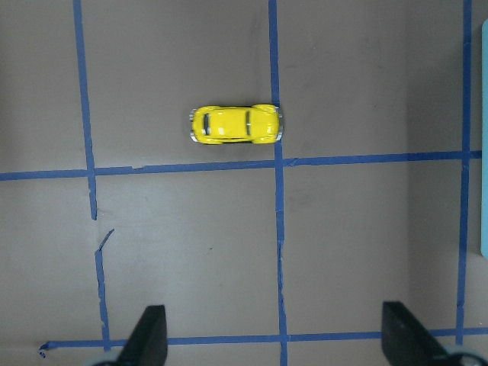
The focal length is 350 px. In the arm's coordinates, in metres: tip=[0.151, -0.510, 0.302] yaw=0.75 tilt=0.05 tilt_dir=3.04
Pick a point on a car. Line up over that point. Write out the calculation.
Car: pixel (256, 123)
Spot straight below the gripper: (263, 213)
Gap right in the image ≈ -0.008 m
Gap up in the image ≈ 0.115 m
Image right, in the arm's axes = (cos(yaw), sin(yaw)) = (cos(0.75), sin(0.75)) = (0.732, 0.682)
Image up, in the arm's axes = (-sin(yaw), cos(yaw)) = (-0.682, 0.732)
Move = gap right * image right + gap up * image up = -0.008 * (0.732, 0.682) + 0.115 * (-0.682, 0.732) = (-0.084, 0.079) m
Goal = tip + move = (0.151, -0.510) + (-0.084, 0.079) = (0.067, -0.431) m
Distance to move = sqrt((-0.084)^2 + 0.079^2) = 0.115 m
Lined up before the move (within 0.02 m)? 0.115 >= 0.02, so no
